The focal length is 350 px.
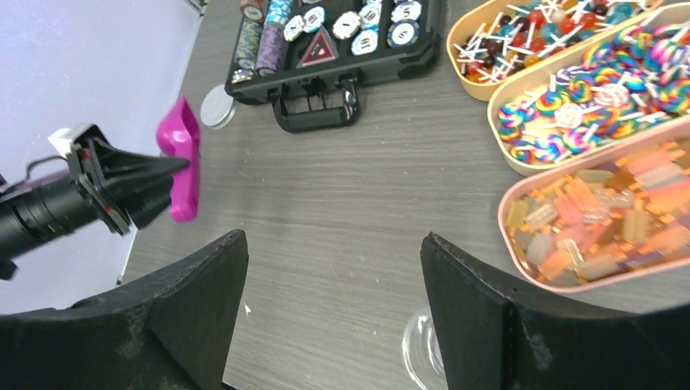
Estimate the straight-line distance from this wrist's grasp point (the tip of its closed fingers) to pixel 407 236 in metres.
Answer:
0.26

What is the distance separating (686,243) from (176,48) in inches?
35.64

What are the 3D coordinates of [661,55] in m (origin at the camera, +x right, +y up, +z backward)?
(0.268, 0.121, -0.292)

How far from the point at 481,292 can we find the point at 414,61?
1.224 feet

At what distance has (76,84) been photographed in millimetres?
627

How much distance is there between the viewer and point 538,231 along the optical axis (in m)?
0.32

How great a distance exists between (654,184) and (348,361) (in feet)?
1.09

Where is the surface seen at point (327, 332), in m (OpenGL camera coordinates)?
(-0.016, -0.158, -0.417)

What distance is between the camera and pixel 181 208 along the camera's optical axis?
0.34 m

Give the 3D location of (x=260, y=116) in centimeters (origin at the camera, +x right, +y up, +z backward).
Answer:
(-13.1, 13.6, -57.7)

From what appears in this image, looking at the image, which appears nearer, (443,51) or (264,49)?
(443,51)

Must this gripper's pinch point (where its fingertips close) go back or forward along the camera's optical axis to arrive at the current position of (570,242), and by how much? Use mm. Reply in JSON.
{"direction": "forward", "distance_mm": 153}

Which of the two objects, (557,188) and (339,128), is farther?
(339,128)

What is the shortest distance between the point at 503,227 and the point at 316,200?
9.53 inches

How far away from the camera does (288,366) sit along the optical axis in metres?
0.43

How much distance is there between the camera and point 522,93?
14.25 inches

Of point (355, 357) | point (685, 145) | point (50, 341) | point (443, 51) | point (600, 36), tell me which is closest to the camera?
point (50, 341)

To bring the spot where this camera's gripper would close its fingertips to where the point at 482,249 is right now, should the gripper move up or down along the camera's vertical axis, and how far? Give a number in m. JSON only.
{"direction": "down", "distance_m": 0.033}

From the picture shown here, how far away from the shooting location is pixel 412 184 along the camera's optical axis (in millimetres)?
415

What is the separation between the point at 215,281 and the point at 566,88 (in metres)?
0.37

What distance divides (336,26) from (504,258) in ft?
1.17

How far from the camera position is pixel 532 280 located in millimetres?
289

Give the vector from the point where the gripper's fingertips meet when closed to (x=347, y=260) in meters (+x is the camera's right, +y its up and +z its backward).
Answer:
(0.012, -0.056, -0.280)

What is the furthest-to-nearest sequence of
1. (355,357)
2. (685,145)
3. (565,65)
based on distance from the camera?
(355,357) → (565,65) → (685,145)

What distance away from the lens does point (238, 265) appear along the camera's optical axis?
5.42 inches

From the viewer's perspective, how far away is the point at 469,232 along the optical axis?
0.37 metres

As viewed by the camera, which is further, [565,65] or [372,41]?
[372,41]
